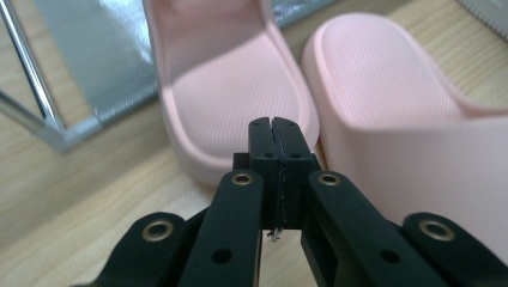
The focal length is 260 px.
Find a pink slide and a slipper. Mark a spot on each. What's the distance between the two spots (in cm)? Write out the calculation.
Pink slide: at (413, 140), depth ~ 10.8 cm
Slipper: at (231, 81), depth ~ 16.8 cm
Offset across the image ~ 9.0 cm
Depth offset = 16.8 - 10.8 = 6.0 cm
Straight-line distance = sqrt(offset across the image**2 + depth offset**2) = sqrt(9.0**2 + 6.0**2) = 10.8 cm
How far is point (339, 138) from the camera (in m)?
0.153
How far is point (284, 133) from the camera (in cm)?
9.8
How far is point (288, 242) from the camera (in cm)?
15.3
